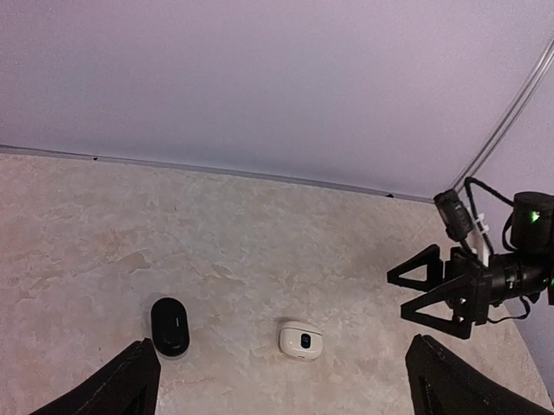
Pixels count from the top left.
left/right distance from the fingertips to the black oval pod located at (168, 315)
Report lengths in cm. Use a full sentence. Lining my fingers up with the black oval pod located at (168, 315) takes a sideways move of 11.6 centimetres left.
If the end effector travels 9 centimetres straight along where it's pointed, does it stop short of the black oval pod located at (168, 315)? yep
